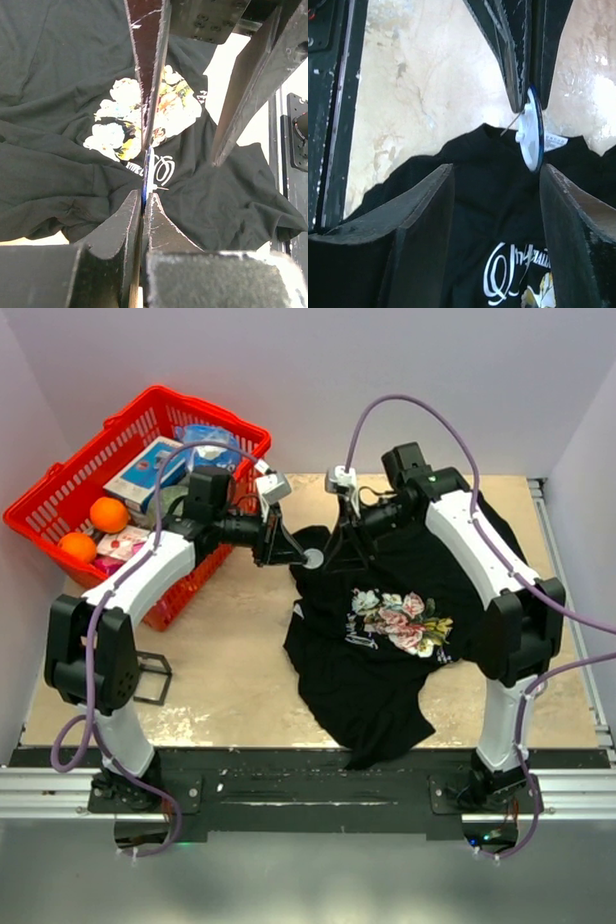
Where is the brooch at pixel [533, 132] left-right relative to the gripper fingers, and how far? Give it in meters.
right 0.017
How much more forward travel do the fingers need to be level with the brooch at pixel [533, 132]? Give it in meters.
0.010
